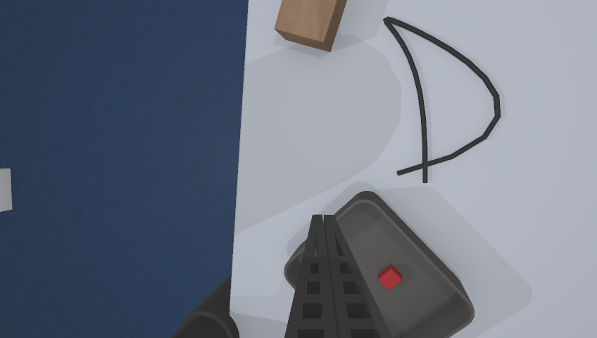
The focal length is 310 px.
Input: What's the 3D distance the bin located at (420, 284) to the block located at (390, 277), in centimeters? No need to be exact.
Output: Around 4 centimeters.
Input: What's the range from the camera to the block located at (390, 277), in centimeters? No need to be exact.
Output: Around 36 centimeters.
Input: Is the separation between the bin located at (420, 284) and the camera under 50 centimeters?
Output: Yes.
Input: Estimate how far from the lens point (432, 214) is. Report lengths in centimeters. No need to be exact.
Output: Around 36 centimeters.
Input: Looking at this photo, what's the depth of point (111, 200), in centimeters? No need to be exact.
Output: Around 156 centimeters.
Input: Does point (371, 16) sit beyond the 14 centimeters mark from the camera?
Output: Yes.
